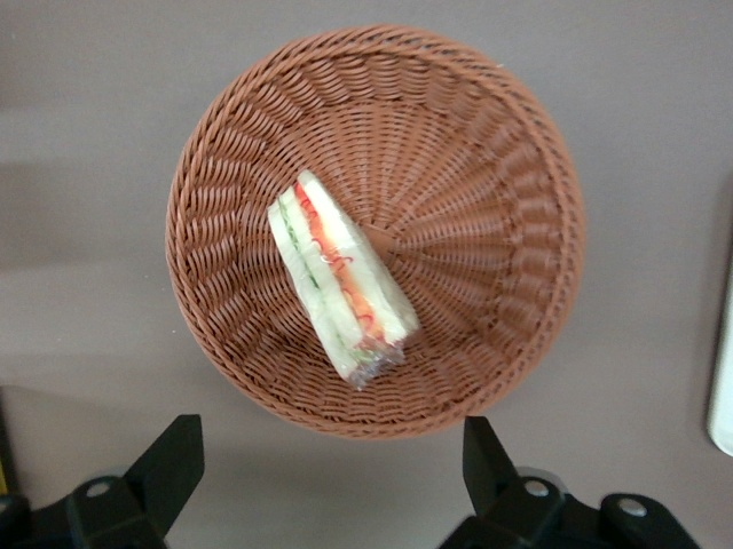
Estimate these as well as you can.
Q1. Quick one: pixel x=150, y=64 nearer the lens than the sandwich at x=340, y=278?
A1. Nope

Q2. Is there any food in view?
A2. Yes, there is.

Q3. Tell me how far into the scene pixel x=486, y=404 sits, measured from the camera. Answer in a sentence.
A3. From the lens, pixel x=486, y=404 is about 334 mm away.

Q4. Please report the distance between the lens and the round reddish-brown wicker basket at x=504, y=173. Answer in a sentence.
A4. The round reddish-brown wicker basket at x=504, y=173 is at a depth of 330 mm.

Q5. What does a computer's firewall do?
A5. Filters network traffic

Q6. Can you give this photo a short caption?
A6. Wrapped sandwich in a wicker basket

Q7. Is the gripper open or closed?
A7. Open

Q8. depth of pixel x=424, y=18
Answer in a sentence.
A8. The distance from the camera to pixel x=424, y=18 is 325 mm.

